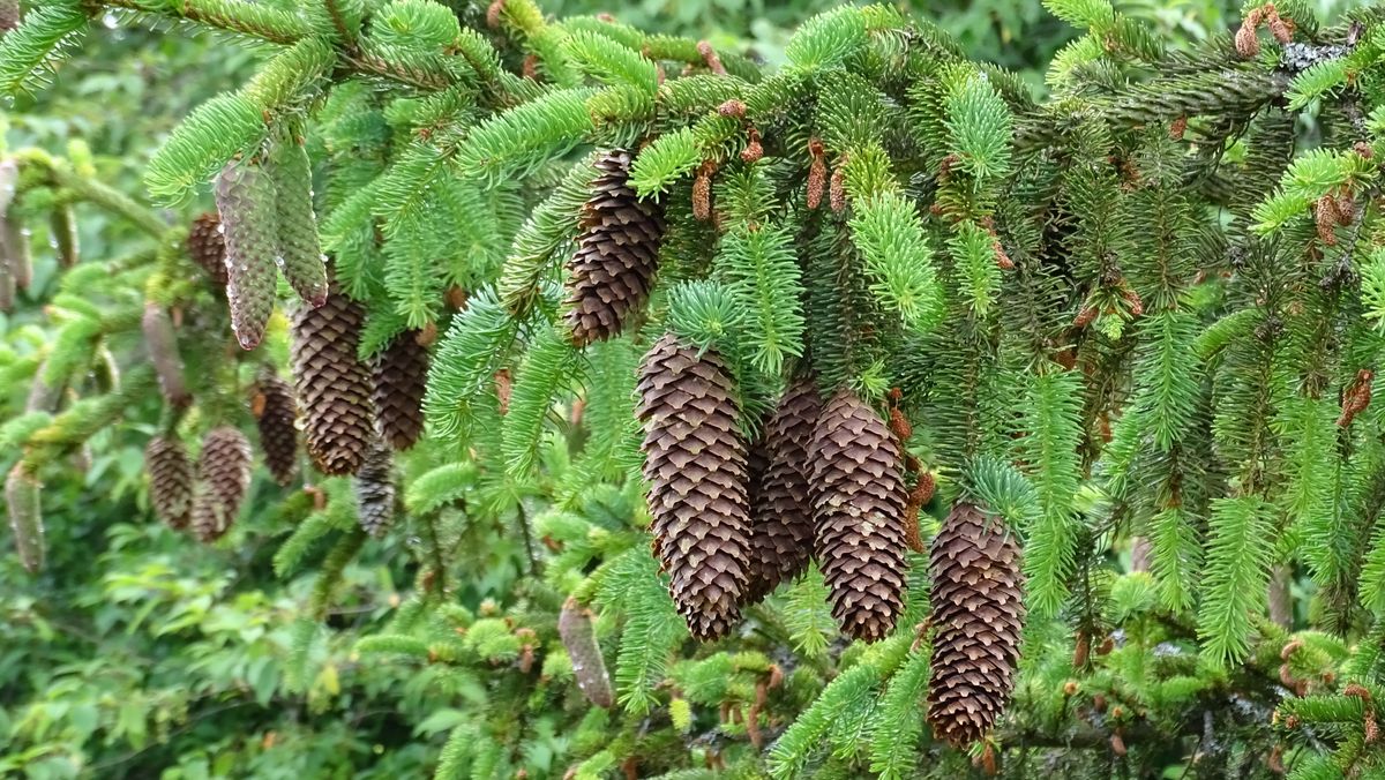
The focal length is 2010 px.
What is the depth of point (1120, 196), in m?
0.958
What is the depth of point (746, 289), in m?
0.877
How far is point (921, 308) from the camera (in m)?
0.838
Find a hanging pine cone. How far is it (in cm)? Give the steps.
Position in the image: (695, 484)
Edges: (676, 337), (715, 636)
Size in pixels = √((715 − 676)² + (636 − 337)²) = 302 px
True size ≈ 12.8 cm
Depth = focal length × true size ÷ size in pixels = 2010 × 12.8 ÷ 302 = 85.2 cm
